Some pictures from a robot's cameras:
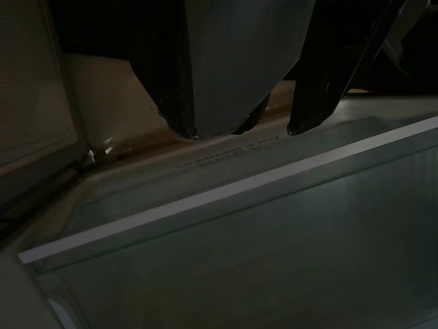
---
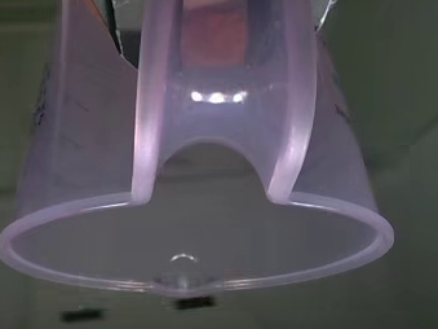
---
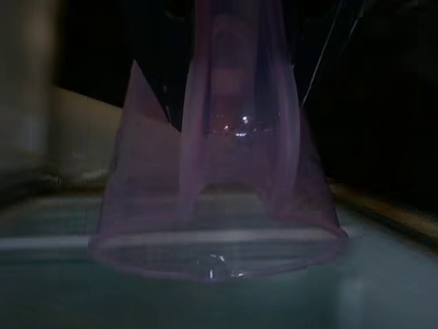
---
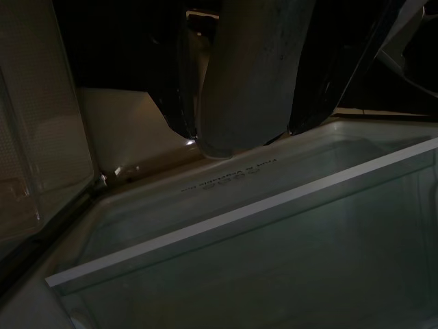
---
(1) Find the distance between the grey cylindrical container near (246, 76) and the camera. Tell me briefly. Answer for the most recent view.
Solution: The camera is 8.9 centimetres from the grey cylindrical container near (246, 76).
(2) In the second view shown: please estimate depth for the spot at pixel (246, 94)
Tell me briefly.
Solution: I'd estimate 7.7 centimetres.
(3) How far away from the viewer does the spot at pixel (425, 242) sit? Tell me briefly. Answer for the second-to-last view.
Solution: The depth is 29.3 centimetres.
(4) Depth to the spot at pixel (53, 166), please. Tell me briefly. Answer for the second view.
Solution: I'd say 9.1 centimetres.
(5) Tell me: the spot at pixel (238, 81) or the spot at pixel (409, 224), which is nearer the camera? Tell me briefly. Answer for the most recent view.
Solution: The spot at pixel (238, 81).
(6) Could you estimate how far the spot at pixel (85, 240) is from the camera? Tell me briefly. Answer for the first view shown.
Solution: It's roughly 23.9 centimetres from the lens.
